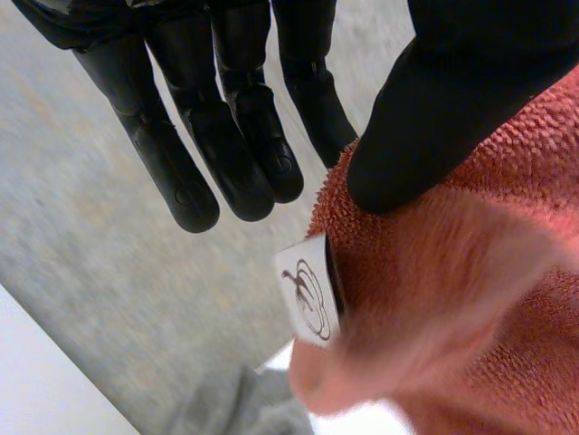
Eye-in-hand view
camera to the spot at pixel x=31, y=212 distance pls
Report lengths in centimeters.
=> 57.8 cm
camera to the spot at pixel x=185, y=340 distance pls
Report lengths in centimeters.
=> 63.9 cm
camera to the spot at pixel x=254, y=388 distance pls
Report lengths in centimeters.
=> 55.4 cm
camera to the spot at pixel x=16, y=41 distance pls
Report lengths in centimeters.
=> 56.5 cm
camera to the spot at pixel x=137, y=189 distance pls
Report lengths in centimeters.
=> 61.3 cm
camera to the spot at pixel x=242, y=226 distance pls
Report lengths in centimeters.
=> 65.5 cm
